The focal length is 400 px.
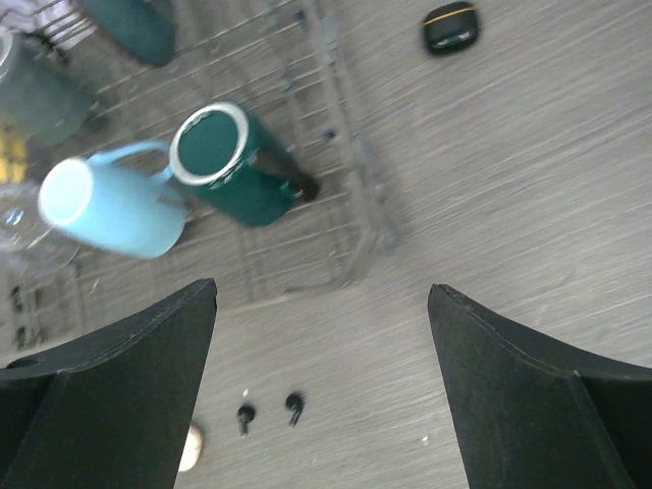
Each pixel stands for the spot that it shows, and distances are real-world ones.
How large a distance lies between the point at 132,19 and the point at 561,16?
0.378m

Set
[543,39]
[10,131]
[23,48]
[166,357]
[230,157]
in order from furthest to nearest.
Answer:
[10,131] → [23,48] → [543,39] → [230,157] → [166,357]

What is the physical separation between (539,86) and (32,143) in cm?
56.5

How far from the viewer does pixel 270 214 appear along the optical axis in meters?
0.361

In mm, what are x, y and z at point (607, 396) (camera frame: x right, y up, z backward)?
(39, -21, -55)

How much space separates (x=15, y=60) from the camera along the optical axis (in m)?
0.378

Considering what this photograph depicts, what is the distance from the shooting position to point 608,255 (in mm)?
332

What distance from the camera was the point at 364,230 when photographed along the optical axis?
0.394 meters

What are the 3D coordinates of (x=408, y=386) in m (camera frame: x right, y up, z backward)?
(0.075, -0.132, -0.369)

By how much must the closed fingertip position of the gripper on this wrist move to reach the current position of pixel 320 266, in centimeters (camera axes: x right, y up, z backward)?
(-0.5, -0.5, -25.6)

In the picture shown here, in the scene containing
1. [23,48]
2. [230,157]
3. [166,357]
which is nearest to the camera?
[166,357]

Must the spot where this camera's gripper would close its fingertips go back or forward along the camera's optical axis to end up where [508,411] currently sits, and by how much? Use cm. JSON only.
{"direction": "back", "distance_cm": 6.5}

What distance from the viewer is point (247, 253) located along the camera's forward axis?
1.407 ft

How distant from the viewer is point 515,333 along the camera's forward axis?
9.3cm

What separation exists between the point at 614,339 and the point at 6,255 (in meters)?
0.541

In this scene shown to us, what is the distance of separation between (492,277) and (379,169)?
147 millimetres

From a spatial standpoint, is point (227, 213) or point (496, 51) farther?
point (496, 51)

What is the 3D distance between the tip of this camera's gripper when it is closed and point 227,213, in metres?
0.223

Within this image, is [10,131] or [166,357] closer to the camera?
[166,357]

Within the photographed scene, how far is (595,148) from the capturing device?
1.121 feet

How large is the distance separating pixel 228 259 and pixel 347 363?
16.8 cm

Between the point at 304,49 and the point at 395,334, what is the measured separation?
12.41 inches

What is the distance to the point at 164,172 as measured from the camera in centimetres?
39.5

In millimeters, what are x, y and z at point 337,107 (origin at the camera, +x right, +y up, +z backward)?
(10, 142, -415)

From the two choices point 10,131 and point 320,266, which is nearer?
point 320,266

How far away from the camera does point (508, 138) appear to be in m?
0.363

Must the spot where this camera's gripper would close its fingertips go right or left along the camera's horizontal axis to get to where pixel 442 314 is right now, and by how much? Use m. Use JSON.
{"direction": "right", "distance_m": 0.041}
